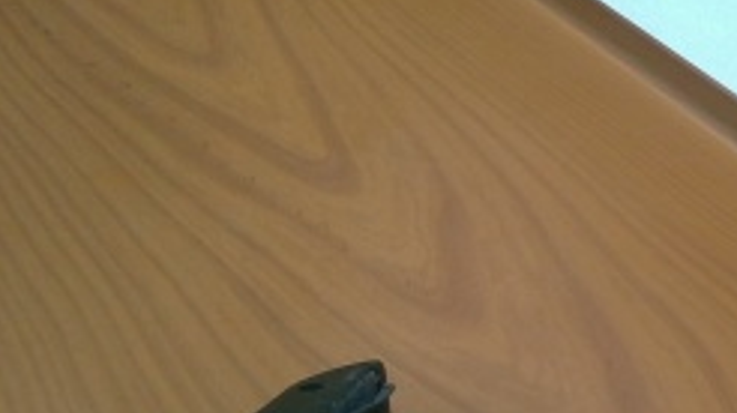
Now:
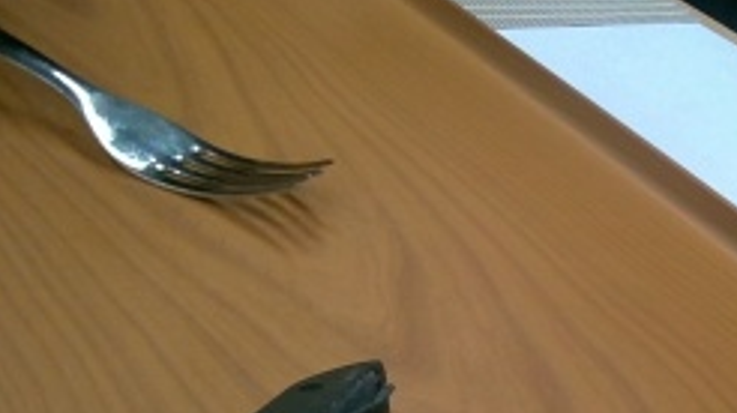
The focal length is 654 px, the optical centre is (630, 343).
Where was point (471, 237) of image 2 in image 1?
[517, 176]
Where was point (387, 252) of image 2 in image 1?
[427, 191]
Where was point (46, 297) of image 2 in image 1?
[67, 239]
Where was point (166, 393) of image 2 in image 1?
[194, 341]
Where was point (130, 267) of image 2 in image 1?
[155, 207]
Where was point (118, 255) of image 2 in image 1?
[142, 195]
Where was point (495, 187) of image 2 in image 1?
[541, 122]
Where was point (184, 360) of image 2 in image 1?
[212, 306]
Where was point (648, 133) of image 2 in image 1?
[702, 66]
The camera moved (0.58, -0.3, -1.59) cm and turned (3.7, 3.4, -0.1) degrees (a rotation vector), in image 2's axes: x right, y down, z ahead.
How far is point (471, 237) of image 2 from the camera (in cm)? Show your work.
Match in image 1: (517, 176)
Lens distortion: small
Without the rotation = (517, 176) rotated by (-3.7, -3.4, 0.1) degrees = (479, 218)
Shift in y = 218 - 237 = -19 px
Pixels from centre = 218 - 343 = -125 px
Depth = (focal length * move down - pixels from centre * move ahead) / shift = (654 * (-0.3) - (-125) * (-1.59)) / (-19) = (-196.2 - 198.75) / (-19) = -394.95 / (-19) = 20.8 cm
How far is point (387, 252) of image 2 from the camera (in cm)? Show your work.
Match in image 1: (427, 191)
Lens distortion: small
Without the rotation = (427, 191) rotated by (-3.7, -3.4, 0.1) degrees = (387, 232)
Shift in y = 232 - 252 = -20 px
Pixels from centre = 232 - 343 = -111 px
Depth = (focal length * move down - pixels from centre * move ahead) / shift = (654 * (-0.3) - (-111) * (-1.59)) / (-20) = (-196.2 - 176.49) / (-20) = -372.69 / (-20) = 18.6 cm
